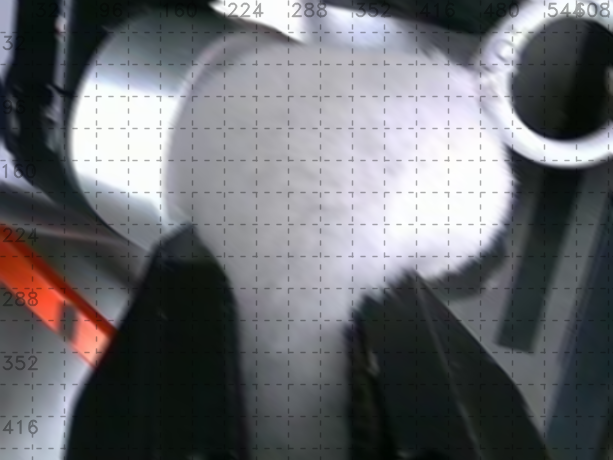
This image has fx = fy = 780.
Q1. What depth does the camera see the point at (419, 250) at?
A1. 7.7 cm

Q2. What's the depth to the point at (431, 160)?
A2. 7.7 cm

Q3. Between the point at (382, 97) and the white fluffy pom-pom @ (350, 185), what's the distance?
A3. 1.0 cm

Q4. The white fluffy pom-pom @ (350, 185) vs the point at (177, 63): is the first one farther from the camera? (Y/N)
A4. N

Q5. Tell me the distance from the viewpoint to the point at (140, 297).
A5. 7.4 cm

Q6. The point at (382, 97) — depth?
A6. 7.8 cm

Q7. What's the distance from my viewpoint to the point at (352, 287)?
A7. 7.4 cm

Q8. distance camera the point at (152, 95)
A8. 21.9 cm

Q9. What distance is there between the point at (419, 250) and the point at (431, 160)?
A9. 0.9 cm

